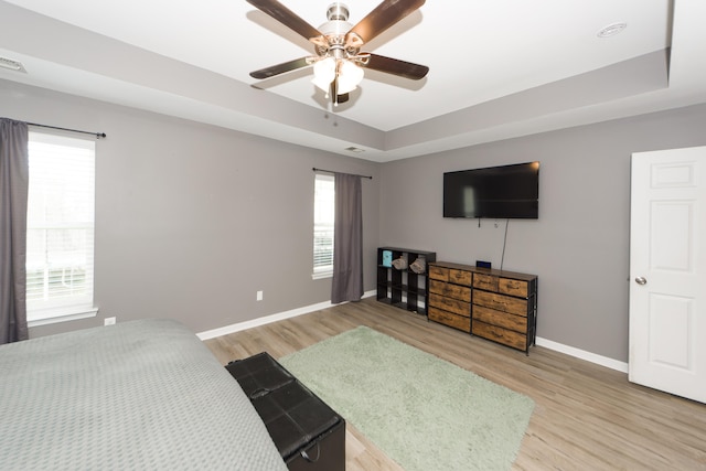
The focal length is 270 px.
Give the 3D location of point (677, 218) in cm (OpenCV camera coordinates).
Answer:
(271, -14, 229)

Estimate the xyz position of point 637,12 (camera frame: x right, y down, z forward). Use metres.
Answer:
(1.79, -1.41, 1.73)

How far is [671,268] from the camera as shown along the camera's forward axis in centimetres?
233

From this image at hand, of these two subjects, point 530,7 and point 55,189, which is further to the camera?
point 55,189

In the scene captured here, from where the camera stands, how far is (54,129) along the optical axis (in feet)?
7.68

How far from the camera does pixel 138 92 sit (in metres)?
2.33

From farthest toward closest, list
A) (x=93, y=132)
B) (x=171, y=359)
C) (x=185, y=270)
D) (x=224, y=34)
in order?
(x=185, y=270)
(x=93, y=132)
(x=224, y=34)
(x=171, y=359)

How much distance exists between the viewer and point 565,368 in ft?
8.83

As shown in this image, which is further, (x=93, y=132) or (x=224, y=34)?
(x=93, y=132)

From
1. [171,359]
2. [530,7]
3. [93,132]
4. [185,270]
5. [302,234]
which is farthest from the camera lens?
[302,234]

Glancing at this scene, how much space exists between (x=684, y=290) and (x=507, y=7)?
2646 millimetres

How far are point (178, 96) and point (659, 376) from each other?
4.81 meters

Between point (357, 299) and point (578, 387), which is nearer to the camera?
point (578, 387)

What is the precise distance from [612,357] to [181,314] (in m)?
4.50

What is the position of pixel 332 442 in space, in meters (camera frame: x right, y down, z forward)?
(-0.10, 0.98, 1.30)

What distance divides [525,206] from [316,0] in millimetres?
2934

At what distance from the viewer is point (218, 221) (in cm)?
326

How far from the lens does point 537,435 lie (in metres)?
1.85

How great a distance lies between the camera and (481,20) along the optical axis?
6.03 ft

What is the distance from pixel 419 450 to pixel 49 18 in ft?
12.4

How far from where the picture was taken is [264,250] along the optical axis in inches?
144

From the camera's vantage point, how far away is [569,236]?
2992 mm

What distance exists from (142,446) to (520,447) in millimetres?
2057
